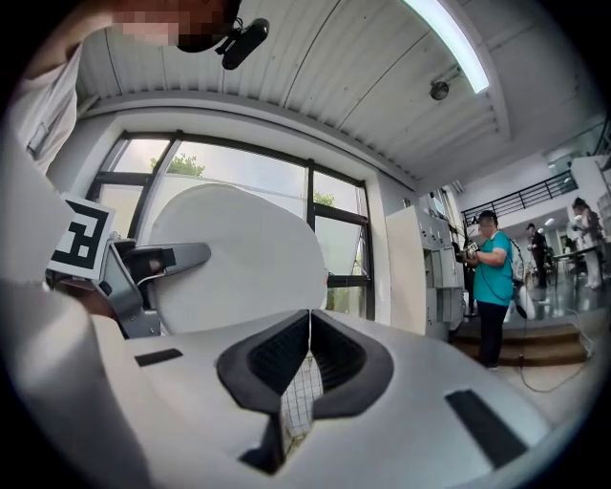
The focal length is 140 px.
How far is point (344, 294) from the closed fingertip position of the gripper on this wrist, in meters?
1.62

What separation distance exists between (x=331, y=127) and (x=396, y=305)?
2.04m

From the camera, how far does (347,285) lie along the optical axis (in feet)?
4.82

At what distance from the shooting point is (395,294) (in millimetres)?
1289

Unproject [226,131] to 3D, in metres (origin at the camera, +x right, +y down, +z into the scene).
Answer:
(-0.842, -1.127, 1.141)

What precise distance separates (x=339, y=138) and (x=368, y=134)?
0.40 m

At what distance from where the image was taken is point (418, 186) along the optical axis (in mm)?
2036

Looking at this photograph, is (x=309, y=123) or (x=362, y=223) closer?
(x=309, y=123)

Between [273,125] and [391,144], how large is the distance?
1.44 meters

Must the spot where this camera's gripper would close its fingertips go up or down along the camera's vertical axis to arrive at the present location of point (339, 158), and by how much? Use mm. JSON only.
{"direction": "up", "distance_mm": 1022}

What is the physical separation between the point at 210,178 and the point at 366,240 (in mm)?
1843

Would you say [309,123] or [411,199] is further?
[411,199]

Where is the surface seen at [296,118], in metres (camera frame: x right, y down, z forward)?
(-0.125, -1.227, 1.183)

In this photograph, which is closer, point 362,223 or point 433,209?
point 362,223

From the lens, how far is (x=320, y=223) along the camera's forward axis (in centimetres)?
155.4

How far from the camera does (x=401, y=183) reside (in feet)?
6.34

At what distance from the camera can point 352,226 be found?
5.741 ft

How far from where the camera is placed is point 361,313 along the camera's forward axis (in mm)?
1614

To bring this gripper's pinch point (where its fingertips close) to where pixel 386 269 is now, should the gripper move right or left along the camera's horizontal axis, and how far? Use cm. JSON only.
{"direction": "right", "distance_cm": 85.0}

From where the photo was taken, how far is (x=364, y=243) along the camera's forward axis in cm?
172.2

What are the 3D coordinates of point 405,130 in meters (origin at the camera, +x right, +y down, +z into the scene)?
(1.117, -1.286, 1.229)

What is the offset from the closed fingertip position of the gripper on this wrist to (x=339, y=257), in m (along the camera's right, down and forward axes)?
(0.359, 0.134, 1.519)

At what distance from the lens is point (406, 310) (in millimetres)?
1145

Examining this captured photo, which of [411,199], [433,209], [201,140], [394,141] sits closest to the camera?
[201,140]

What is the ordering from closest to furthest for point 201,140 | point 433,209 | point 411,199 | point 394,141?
point 201,140
point 394,141
point 411,199
point 433,209

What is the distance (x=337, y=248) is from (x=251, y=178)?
3.932 feet

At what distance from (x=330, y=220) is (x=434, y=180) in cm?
190.9
